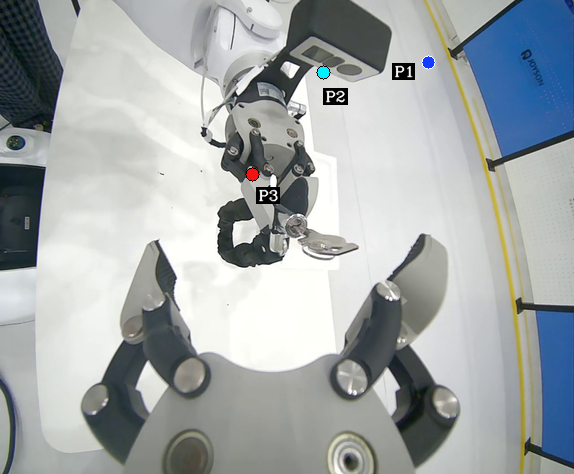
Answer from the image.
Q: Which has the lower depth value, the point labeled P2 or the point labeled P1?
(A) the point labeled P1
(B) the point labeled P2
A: (B) the point labeled P2
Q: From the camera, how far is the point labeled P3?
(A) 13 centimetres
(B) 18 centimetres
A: (B) 18 centimetres
